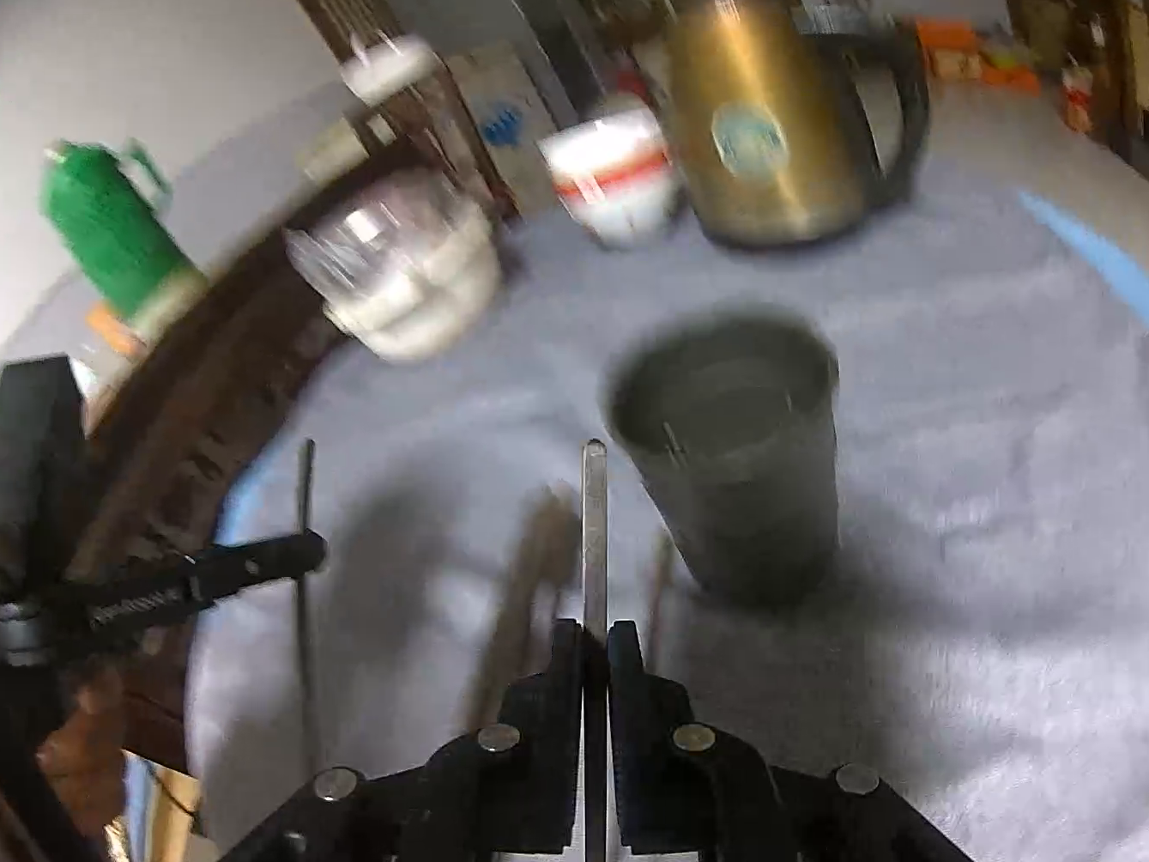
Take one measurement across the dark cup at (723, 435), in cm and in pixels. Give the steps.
Actual size ≈ 11.0 cm
Edges: (723, 314), (723, 597)
Size in pixels = 597 − 314 = 283 px
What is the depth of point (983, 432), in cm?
20.9
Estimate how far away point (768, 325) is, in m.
0.17
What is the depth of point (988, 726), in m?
0.14
